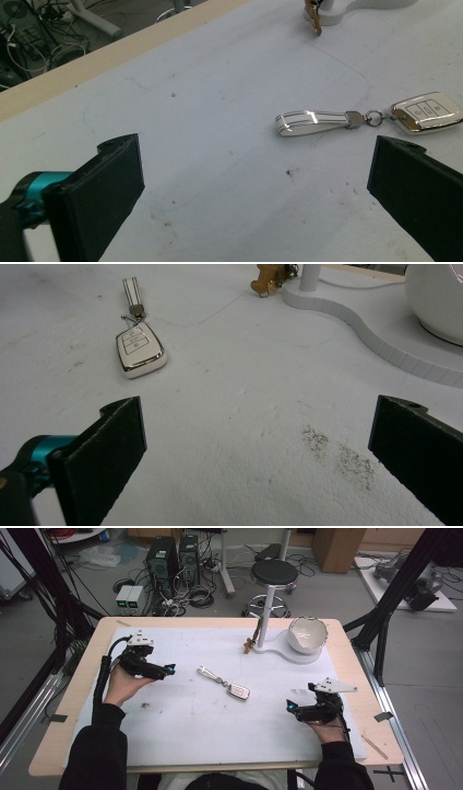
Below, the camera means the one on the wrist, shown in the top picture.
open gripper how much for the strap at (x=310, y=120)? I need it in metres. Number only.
0.020

